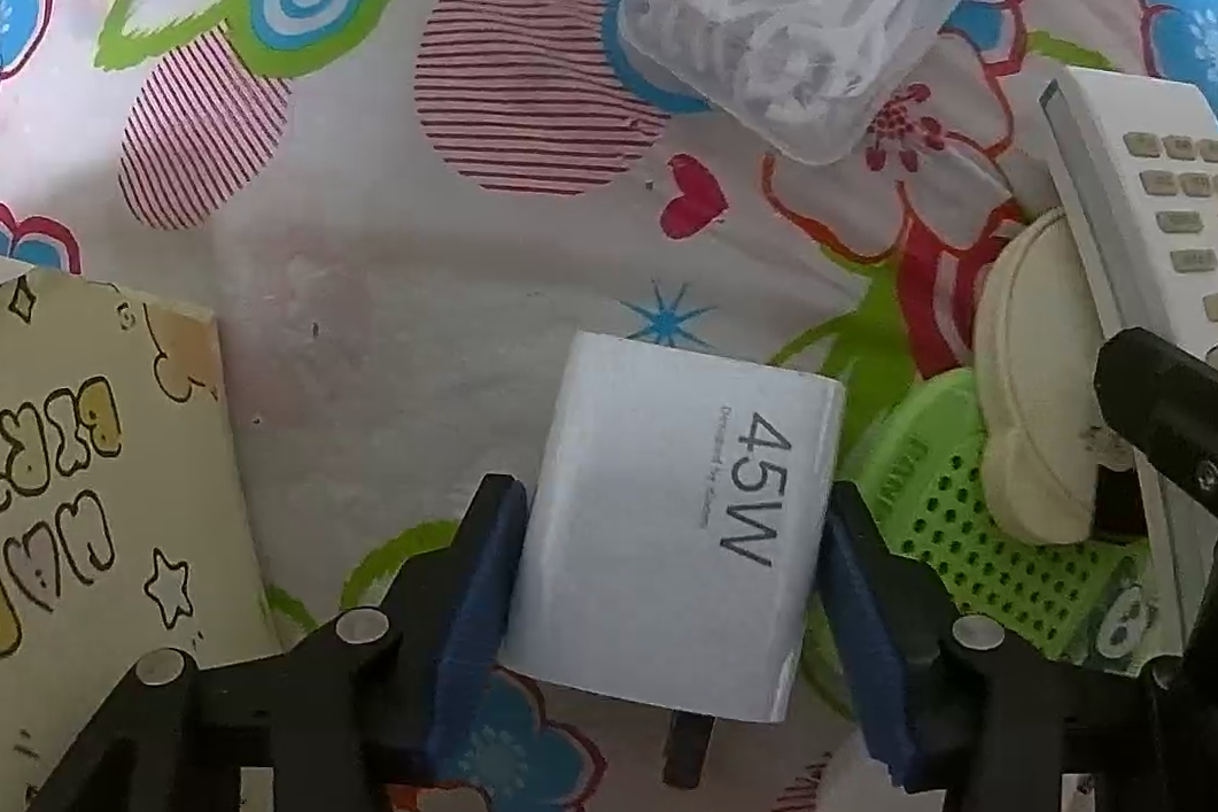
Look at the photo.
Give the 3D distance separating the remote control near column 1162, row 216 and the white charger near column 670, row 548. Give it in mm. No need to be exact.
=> Best guess: 106 millimetres.
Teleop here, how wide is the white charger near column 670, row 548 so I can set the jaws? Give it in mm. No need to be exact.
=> Roughly 44 millimetres.
